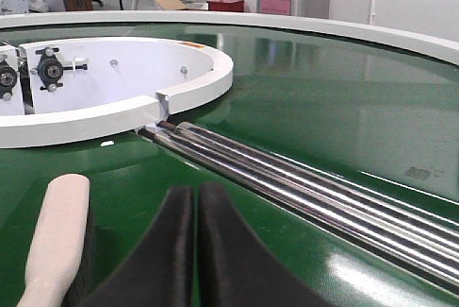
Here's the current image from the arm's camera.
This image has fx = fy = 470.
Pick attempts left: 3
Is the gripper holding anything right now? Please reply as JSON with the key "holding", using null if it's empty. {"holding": null}
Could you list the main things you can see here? I can see a shiny green surface, a row of metal rods, a curved white rim, black fittings at the upper left and a pale rounded piece at the lower left.
Per the end effector's camera, does it need to go up or down to point at the spot at x=55, y=249? down
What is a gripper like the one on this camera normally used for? It is normally used for grasping, lifting and moving objects.
How far does the hand have to reach forward to get level with the spot at x=55, y=249? 16.5cm
How far should you strafe to line up with the spot at x=55, y=249? left by 9.3cm
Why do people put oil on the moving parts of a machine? Oil reduces friction so the parts move smoothly and wear out more slowly.
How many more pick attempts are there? 3 pick attempts
